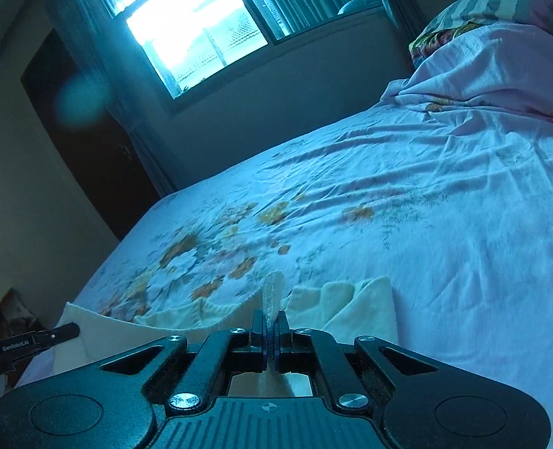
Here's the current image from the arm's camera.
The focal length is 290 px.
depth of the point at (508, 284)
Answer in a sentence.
The point at (508, 284) has a depth from the camera of 19.9 cm.
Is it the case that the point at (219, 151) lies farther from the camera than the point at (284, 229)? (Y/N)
Y
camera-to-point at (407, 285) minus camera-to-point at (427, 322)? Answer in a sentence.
The point at (407, 285) sits deeper in the scene than the point at (427, 322), by 4.7 cm.
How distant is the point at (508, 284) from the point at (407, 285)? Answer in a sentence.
Taking depth into account, the point at (407, 285) and the point at (508, 284) are 10.9 cm apart.
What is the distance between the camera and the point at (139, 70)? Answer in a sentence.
The picture puts the point at (139, 70) at a depth of 170.7 cm.
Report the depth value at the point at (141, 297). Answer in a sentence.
Relative to the camera, the point at (141, 297) sits at a depth of 54.9 cm.
